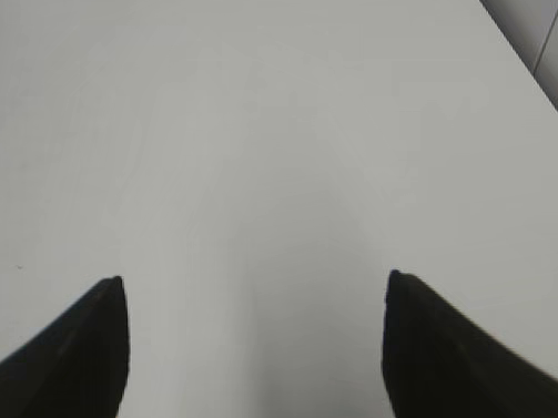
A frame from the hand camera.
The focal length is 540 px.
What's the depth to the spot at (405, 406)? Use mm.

108 millimetres

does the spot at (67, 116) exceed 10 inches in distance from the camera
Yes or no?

Yes

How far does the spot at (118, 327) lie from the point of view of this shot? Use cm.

11.0 centimetres

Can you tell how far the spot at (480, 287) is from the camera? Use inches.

14.0 inches

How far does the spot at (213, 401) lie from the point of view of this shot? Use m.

0.324 metres

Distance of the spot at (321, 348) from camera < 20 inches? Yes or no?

Yes

